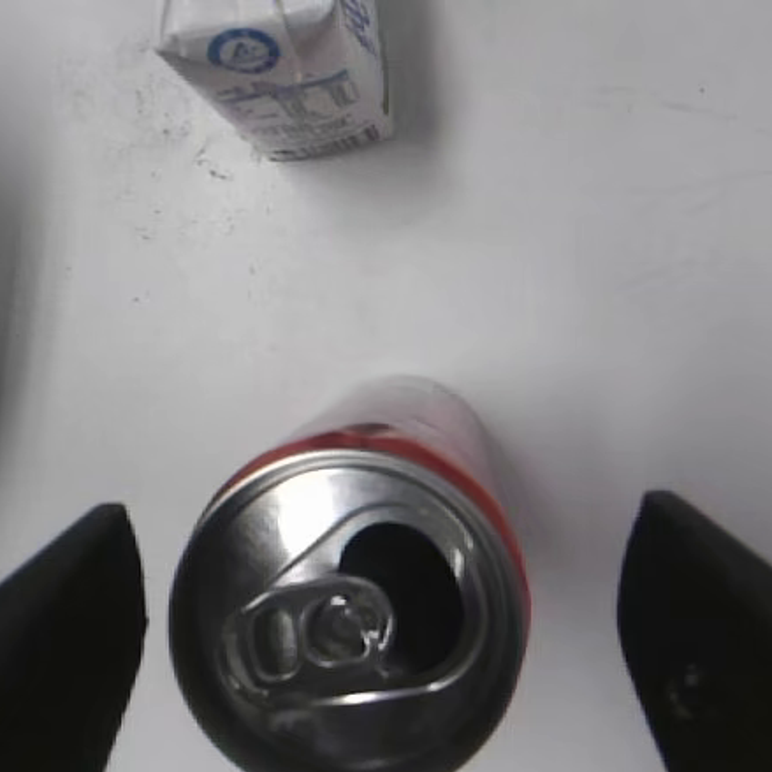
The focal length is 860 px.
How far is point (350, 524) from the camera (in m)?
0.125
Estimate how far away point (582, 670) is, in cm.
26.2
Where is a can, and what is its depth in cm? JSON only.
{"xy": [350, 597], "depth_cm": 12.5}
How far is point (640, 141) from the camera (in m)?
0.256
